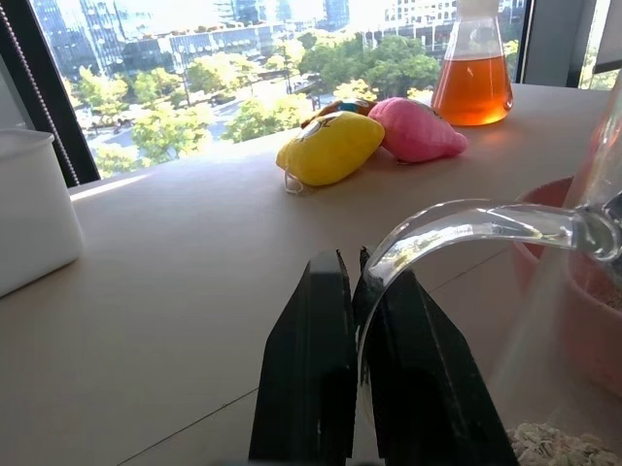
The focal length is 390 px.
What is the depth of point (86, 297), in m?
0.29
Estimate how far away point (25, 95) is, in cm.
59.4
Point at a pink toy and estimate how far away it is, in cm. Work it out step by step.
Location: (414, 130)
Edges: (377, 104), (440, 155)
Apparent size = sqrt((440 - 377)**2 + (155 - 104)**2) = 81 px
True size ~ 8.9 cm
Distance from the camera = focal length * true size / apparent size = 390 * 8.9 / 81 = 42.9 cm
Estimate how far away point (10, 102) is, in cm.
58.1
